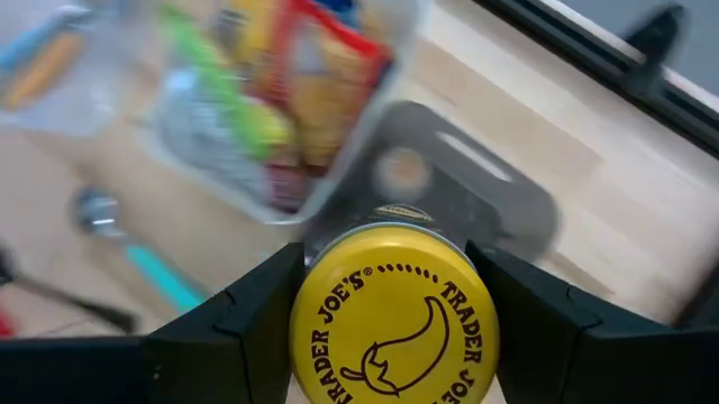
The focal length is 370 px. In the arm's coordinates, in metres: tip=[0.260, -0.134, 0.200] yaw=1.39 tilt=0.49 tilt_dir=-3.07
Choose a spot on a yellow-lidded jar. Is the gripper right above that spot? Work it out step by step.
Yellow-lidded jar: at (392, 318)
Spot straight below the gripper: (392, 261)
Gap right in the image: about 0.001 m
Gap up in the image: about -0.010 m
Image right, in the arm's axes = (cos(yaw), sin(yaw)) = (cos(1.39), sin(1.39)) = (0.180, 0.984)
Image up, in the arm's axes = (-sin(yaw), cos(yaw)) = (-0.984, 0.180)
Move = gap right * image right + gap up * image up = 0.001 * (0.180, 0.984) + (-0.010) * (-0.984, 0.180) = (0.010, -0.001) m
New position = tip + move = (0.260, -0.134) + (0.010, -0.001) = (0.270, -0.135) m
Length of the move = sqrt(0.010^2 + (-0.001)^2) = 0.010 m
Lined up (within 0.02 m)? 0.010 < 0.02, so yes
